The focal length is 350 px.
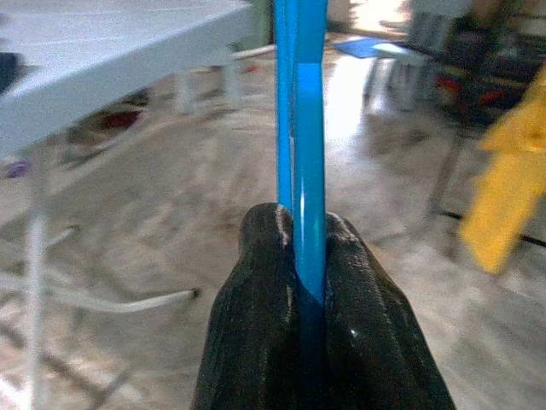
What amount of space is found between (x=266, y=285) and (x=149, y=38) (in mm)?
392

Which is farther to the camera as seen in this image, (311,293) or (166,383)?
(166,383)

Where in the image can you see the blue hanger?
[300, 128]

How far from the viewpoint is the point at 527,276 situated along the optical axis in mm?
1051

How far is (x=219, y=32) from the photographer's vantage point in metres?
0.442

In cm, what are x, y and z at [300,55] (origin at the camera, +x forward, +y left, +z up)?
(7.4, -0.5, 3.2)

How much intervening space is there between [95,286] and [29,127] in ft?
2.491

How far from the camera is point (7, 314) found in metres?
0.860

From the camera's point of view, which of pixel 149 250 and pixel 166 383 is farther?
pixel 149 250

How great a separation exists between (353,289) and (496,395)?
0.975m

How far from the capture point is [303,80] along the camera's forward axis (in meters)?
0.075

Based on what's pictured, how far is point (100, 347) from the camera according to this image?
0.819 m

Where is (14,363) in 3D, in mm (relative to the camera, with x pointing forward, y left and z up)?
(782, 592, -357)

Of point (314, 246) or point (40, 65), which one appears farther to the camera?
point (40, 65)

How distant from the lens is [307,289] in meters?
0.069

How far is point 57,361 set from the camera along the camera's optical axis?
79.3 centimetres

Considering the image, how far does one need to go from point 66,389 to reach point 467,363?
0.918m

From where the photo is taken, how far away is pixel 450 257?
108.3 centimetres
